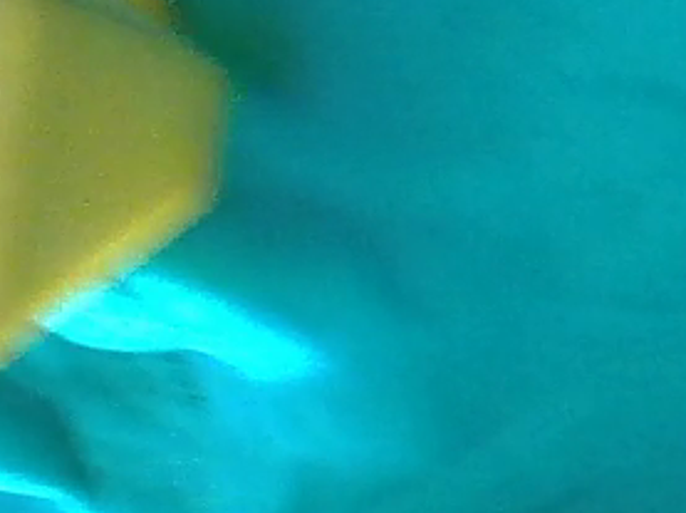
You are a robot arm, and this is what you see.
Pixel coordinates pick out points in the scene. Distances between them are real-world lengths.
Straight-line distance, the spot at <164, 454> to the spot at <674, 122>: 2.9 in.
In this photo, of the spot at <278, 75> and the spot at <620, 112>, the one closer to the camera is the spot at <620, 112>.
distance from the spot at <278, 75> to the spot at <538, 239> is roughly 1.5 in
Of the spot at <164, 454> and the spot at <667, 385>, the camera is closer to the spot at <667, 385>.
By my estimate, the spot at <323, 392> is 4.1 in from the camera.
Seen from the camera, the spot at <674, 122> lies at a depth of 3.4 in.
